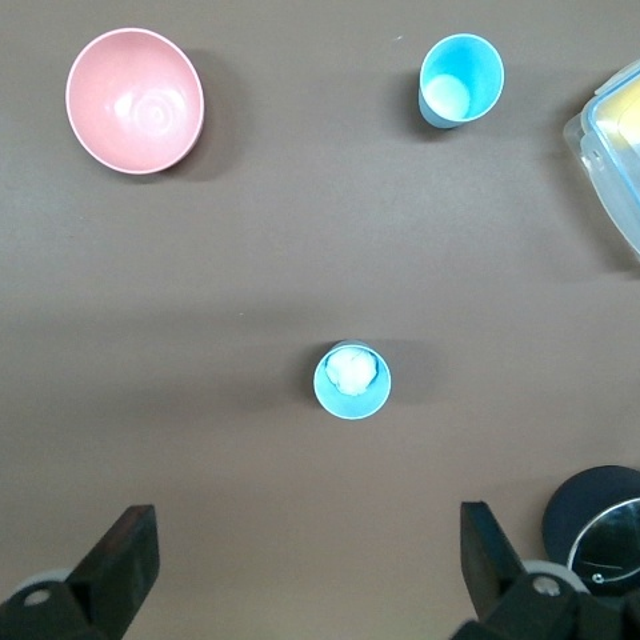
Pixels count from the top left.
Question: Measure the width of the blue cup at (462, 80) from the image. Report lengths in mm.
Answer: 85 mm

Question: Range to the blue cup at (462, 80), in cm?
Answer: 54.2 cm

